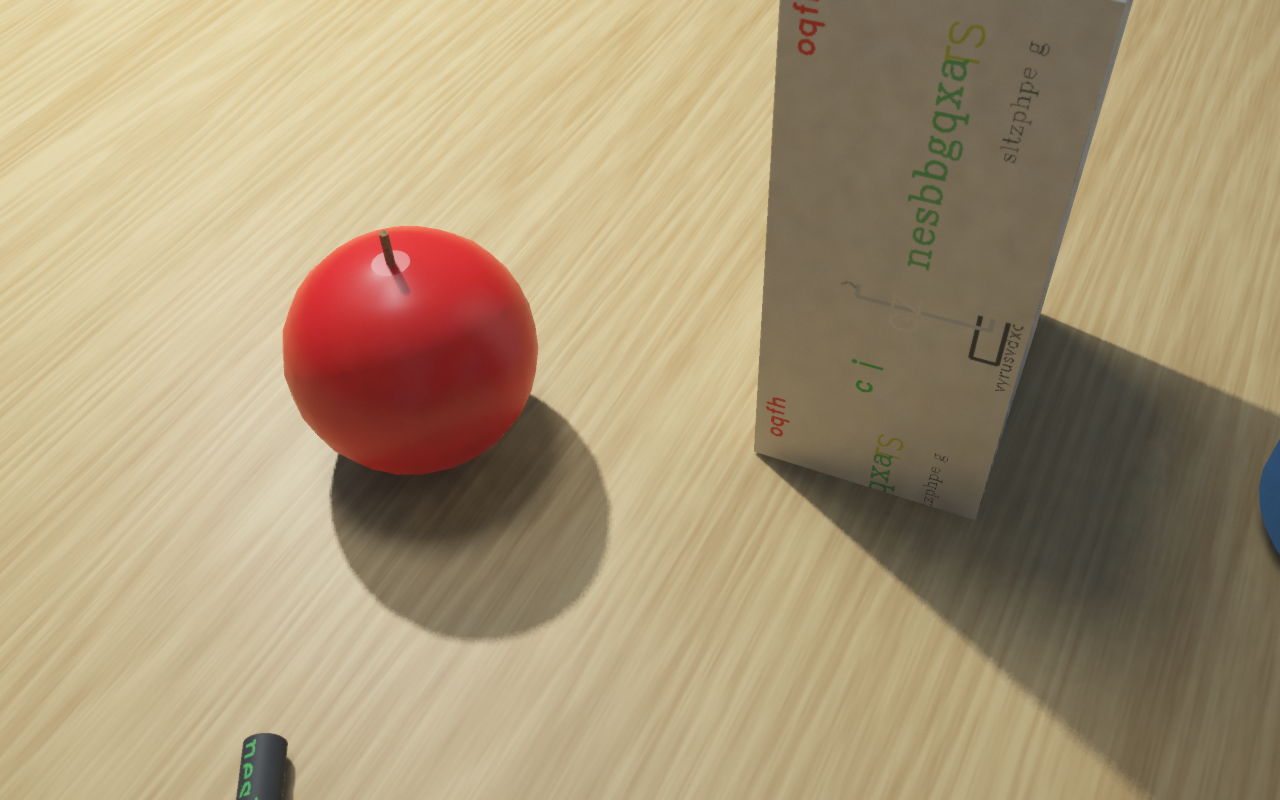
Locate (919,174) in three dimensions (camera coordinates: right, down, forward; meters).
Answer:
(0.061, -0.049, 0.260)

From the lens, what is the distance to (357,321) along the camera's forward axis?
1.007 ft

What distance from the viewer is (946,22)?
233 mm

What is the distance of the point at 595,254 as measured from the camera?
416 mm

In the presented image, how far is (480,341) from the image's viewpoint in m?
0.313

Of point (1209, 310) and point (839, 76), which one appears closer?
point (839, 76)

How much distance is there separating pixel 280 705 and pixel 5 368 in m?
0.168

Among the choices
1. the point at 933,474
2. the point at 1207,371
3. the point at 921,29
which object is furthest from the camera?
the point at 1207,371

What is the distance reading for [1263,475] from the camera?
1.082 ft

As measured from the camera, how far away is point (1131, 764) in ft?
0.932

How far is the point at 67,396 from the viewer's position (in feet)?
1.240

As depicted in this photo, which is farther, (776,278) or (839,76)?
(776,278)

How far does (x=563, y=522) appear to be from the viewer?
1.109 feet

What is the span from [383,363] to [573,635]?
87 millimetres

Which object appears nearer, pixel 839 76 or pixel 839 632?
pixel 839 76

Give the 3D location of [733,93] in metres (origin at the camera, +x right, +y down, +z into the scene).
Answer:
(0.038, -0.123, 0.479)

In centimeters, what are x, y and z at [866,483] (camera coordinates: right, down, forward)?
(6.5, 2.4, 34.1)

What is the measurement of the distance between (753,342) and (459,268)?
108 mm

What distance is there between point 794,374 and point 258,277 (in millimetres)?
200

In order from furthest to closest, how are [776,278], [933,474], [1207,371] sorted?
[1207,371]
[933,474]
[776,278]

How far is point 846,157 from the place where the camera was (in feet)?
0.870

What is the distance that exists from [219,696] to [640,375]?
0.154 metres

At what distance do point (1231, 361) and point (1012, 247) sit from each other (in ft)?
0.491
